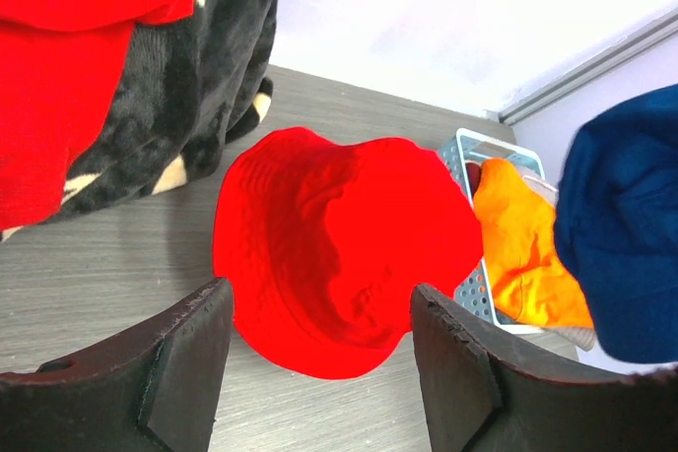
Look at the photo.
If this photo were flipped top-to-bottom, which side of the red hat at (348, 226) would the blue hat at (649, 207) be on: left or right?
right
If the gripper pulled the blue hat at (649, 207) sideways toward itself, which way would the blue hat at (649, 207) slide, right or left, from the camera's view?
left
